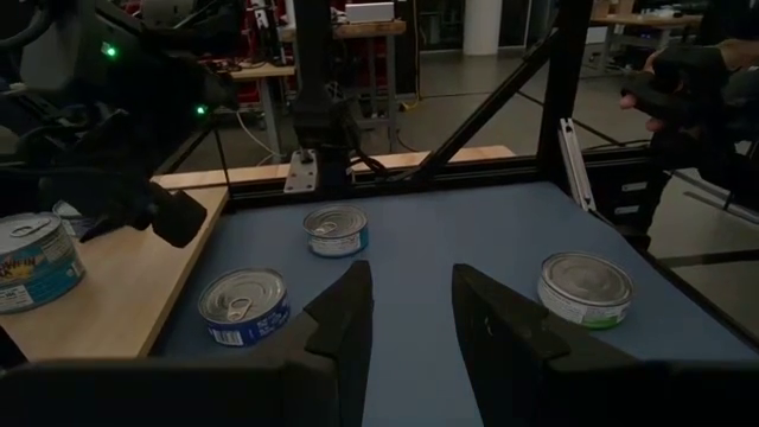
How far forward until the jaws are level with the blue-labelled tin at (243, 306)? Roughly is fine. Something like 22 centimetres.
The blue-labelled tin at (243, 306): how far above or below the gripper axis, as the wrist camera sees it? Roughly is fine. That's 15 centimetres down, gripper frame.
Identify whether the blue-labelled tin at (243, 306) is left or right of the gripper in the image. I'd say left.
